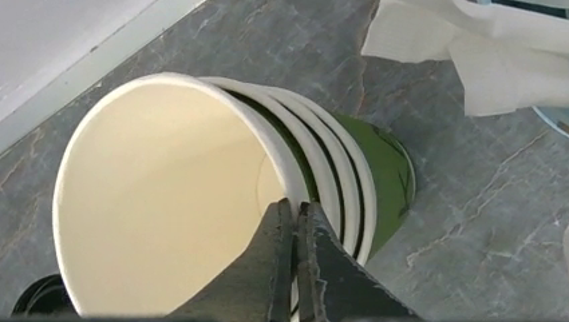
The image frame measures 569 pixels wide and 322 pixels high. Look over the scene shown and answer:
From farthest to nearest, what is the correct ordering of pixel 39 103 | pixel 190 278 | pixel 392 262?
1. pixel 39 103
2. pixel 392 262
3. pixel 190 278

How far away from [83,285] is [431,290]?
18.2 centimetres

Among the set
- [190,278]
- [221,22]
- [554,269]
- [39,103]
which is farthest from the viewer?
[39,103]

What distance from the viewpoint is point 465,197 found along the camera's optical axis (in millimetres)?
288

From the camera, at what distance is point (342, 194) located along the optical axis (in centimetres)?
17.9

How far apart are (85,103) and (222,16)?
0.392 feet

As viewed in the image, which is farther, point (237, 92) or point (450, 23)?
point (237, 92)

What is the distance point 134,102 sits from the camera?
0.173m

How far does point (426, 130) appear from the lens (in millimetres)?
296

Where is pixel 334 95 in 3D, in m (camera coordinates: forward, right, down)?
(0.317, 0.028, -0.036)

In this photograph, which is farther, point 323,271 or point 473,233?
point 473,233

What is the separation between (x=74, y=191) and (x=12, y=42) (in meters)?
0.222

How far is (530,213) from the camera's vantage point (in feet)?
0.903

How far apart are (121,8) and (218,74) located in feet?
0.278

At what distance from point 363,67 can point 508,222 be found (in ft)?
0.357

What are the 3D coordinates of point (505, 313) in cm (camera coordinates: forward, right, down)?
(28.1, 10.9, 7.5)

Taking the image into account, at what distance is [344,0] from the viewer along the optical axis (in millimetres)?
313

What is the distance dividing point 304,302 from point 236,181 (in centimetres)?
12.6

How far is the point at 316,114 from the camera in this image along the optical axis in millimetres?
195

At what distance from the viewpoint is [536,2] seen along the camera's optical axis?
14.5cm

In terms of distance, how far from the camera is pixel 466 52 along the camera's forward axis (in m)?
0.100

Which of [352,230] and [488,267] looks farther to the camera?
[488,267]

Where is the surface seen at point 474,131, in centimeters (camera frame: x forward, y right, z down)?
(28.5, 9.5, -1.5)
